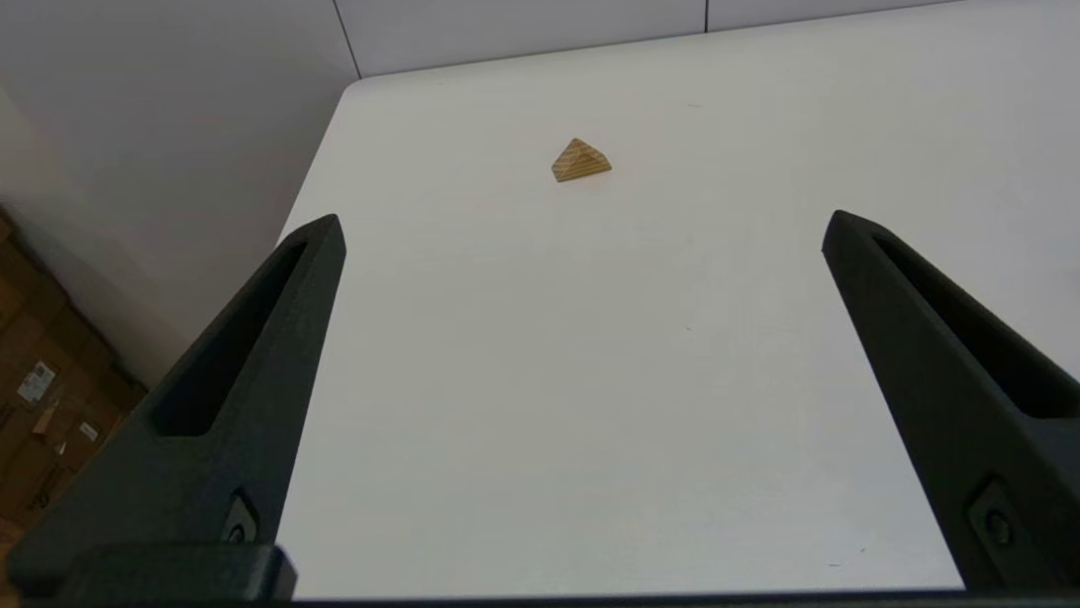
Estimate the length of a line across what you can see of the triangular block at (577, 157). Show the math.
Real size ~ 4.1 cm
Opposite edges: (553, 163), (599, 152)
Size in the image = sqrt((599 - 553)**2 + (163 - 152)**2) = 47 px
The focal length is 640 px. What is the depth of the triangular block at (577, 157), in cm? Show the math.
Distance from the camera = focal length * real size / size in the image = 640 * 4.1 / 47 = 55.8 cm
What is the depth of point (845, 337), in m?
0.392
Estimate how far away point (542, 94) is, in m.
0.647
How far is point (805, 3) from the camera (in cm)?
69.0
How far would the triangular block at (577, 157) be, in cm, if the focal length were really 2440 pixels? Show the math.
Distance from the camera = focal length * real size / size in the image = 2440 * 4.1 / 47 = 212.9 cm
